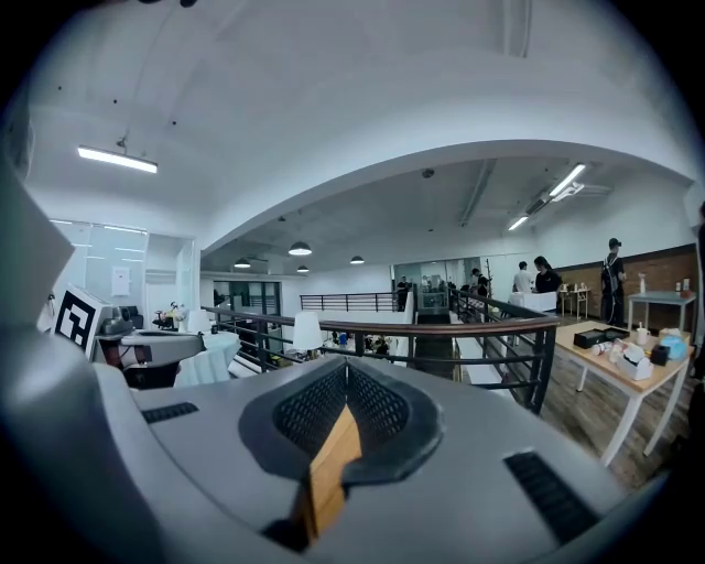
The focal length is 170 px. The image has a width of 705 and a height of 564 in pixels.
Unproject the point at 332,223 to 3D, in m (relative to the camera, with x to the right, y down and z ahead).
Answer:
(-0.541, -1.724, 5.035)

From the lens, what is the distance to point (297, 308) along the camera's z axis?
23.269ft

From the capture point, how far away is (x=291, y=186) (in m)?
1.519

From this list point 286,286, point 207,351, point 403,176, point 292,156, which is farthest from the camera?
point 286,286

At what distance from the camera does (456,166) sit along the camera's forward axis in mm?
2608

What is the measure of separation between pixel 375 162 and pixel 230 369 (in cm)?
312.5

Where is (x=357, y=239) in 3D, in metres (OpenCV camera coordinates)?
(0.299, -1.461, 6.176)

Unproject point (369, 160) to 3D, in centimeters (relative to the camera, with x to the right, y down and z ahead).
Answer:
(15.5, -91.1, 112.5)

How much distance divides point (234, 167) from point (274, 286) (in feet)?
17.096

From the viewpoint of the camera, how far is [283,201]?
5.098 feet

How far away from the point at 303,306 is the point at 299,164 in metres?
6.564

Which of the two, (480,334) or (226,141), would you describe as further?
(226,141)

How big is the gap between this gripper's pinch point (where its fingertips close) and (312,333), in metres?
0.776

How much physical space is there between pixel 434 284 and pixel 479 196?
3069 mm

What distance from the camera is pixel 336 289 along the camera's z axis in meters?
6.919

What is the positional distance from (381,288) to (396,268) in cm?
90.3

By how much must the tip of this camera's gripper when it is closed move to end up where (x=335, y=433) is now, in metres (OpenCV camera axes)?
(-0.042, 0.495, 0.355)

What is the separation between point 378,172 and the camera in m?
1.194

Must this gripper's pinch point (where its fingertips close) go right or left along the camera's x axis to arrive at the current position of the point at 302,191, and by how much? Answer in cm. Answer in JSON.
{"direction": "left", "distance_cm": 43.5}

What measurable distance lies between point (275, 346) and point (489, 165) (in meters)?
7.763

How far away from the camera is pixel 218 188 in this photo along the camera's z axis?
263.9cm

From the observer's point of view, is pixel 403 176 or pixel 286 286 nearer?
pixel 403 176

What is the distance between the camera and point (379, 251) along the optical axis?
585.9cm

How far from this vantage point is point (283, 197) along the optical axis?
1.558 metres

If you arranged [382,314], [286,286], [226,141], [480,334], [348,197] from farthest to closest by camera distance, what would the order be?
[286,286] > [382,314] > [348,197] > [226,141] > [480,334]

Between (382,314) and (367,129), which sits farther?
(382,314)

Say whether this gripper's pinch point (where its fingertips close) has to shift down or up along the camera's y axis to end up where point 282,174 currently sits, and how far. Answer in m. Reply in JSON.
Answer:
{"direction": "up", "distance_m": 1.213}
